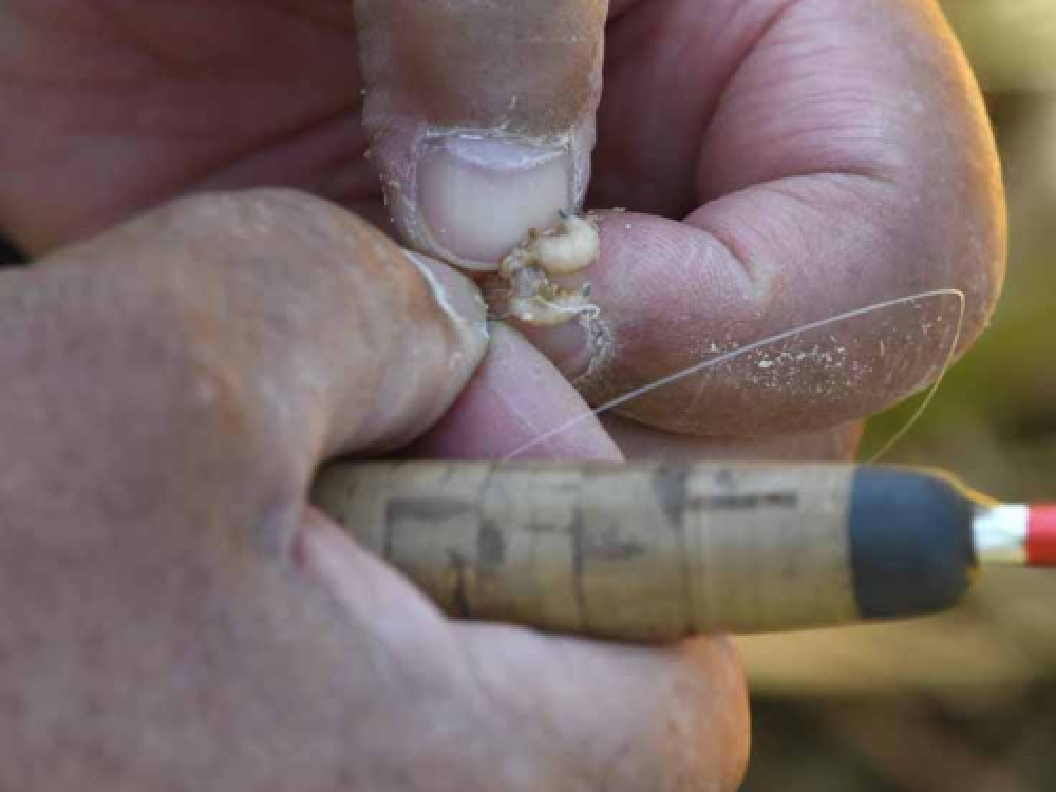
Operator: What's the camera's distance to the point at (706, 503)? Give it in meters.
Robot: 0.251 metres
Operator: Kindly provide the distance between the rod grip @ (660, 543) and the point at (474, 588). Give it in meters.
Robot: 0.018 metres
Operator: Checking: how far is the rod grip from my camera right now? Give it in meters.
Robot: 0.250 metres
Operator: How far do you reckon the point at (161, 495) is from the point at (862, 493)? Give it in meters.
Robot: 0.065 metres
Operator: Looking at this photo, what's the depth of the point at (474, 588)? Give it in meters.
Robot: 0.253 metres
